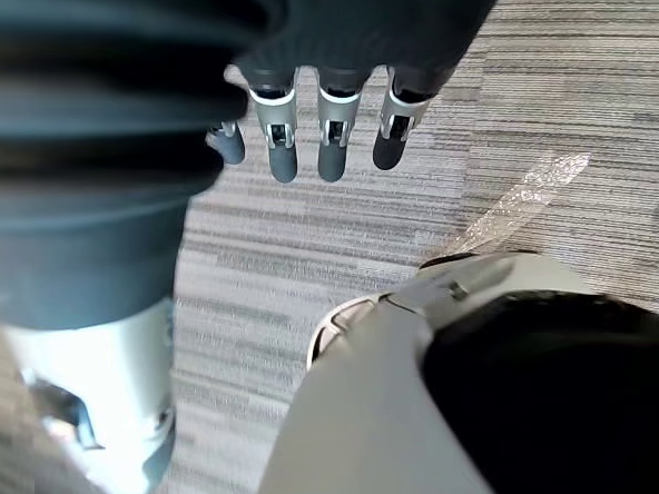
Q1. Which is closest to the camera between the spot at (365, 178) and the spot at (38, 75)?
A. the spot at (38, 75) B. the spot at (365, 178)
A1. A

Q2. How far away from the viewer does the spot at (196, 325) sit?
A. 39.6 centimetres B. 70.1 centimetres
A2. B

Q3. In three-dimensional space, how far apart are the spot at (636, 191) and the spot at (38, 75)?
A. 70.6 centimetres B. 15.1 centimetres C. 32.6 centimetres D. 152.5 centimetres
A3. A

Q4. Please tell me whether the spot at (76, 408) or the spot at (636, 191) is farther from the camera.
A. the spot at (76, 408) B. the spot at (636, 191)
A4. B

